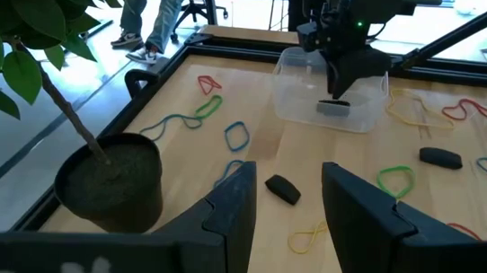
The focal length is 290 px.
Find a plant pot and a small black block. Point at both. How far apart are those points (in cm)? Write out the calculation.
Plant pot: pixel (110, 193), depth ≈ 33.7 cm
Small black block: pixel (278, 184), depth ≈ 41.9 cm
Offset across the image ≈ 20.3 cm
Depth offset = 41.9 − 33.7 = 8.2 cm
Straight-line distance = √(offset across the image² + depth offset²) = √(20.3² + 8.2²) = 21.9 cm
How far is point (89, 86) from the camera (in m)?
2.205
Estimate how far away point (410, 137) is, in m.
0.499
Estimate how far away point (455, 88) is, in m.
0.599
